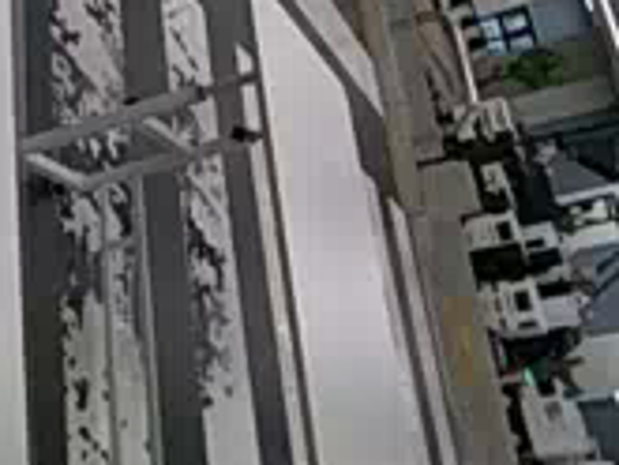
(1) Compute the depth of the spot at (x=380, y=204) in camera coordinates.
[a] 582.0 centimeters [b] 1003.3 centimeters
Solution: [a]
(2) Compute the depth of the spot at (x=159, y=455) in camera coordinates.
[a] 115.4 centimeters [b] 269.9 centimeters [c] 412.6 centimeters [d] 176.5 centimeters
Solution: [d]
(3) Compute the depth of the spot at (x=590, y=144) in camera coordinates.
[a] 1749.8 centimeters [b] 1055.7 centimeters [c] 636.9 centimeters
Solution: [c]
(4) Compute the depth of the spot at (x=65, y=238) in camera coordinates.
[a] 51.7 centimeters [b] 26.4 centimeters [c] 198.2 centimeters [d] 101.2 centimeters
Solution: [c]
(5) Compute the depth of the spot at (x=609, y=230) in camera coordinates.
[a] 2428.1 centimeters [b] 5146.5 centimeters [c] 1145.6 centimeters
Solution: [c]
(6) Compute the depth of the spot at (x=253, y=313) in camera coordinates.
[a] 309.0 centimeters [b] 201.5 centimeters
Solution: [a]
